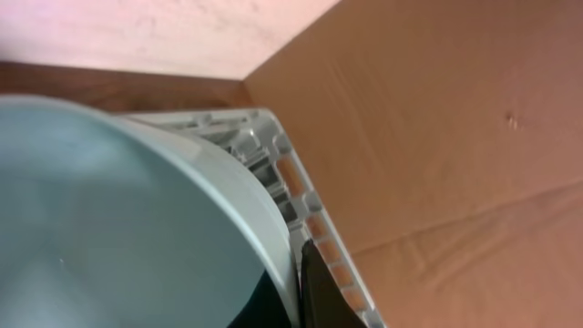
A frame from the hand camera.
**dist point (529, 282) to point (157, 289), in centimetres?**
54.5 cm

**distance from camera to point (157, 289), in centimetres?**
12.1 cm

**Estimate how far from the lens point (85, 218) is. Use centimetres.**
11.8 cm

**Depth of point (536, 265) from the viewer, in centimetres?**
43.5 cm

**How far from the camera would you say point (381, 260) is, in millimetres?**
549 mm

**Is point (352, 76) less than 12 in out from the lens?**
No

